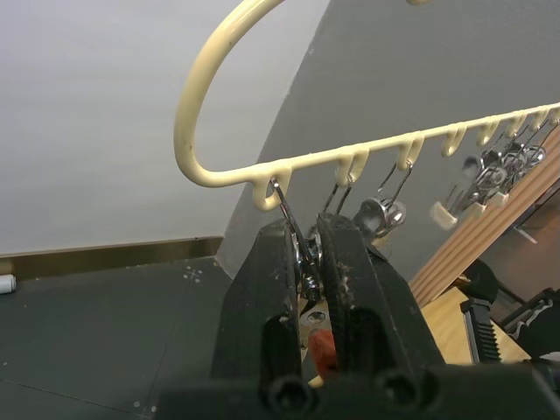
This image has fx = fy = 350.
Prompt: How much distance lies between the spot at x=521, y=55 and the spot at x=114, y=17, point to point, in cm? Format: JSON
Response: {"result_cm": 76}

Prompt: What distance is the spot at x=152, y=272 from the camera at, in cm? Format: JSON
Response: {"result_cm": 112}

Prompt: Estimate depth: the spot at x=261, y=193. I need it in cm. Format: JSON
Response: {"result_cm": 11}

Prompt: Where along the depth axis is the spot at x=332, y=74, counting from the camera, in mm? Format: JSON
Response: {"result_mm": 893}

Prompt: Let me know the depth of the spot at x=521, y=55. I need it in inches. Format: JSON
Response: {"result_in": 25}

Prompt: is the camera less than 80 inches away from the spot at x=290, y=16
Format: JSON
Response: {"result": true}

